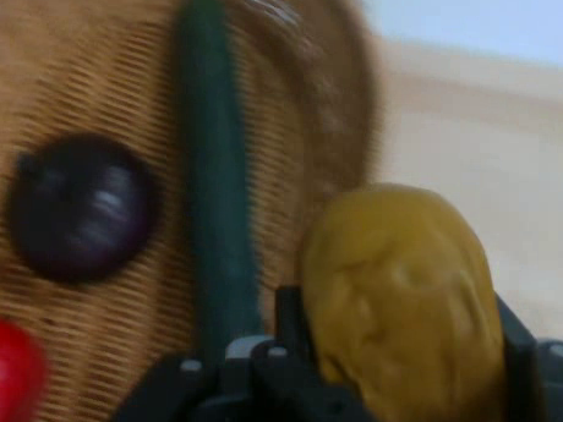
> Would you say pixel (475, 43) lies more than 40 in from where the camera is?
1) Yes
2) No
2)
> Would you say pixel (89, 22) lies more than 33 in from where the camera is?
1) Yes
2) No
2)
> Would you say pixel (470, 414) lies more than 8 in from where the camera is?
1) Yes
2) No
2)
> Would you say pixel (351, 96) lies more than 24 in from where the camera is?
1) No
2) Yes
1)
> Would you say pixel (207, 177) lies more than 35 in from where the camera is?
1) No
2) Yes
1)
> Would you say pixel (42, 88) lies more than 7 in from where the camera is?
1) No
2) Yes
2)
